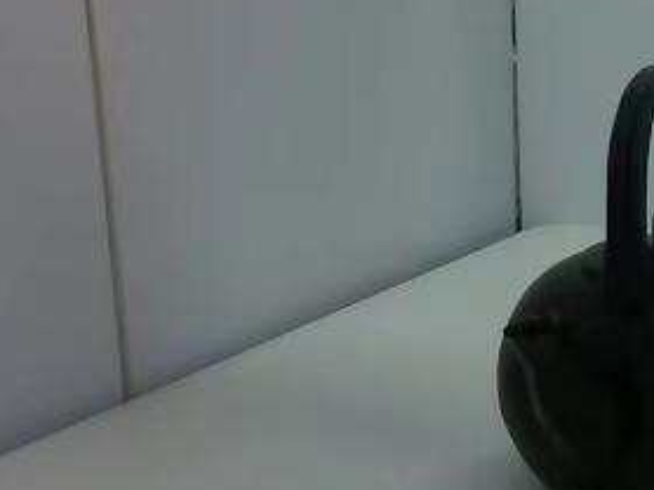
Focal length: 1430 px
Distance, the spot at <210, 142> to the spot at <45, 396>? (in inches)
=> 6.0 inches
depth of the spot at <34, 239>
(in inches)
=> 24.4 inches
hey which is further back, the spot at <297, 159> or the spot at <36, 182>
=> The spot at <297, 159>
From where the camera sits, does the spot at <521, 187> lie nearer than the spot at <210, 142>?
=> Nope
Kindly provide the distance between the spot at <227, 451> and the spot at <521, 187>. (in inches)
=> 17.5 inches
How far back from the lens is the spot at <45, 396>? (in inches)
=> 24.9 inches
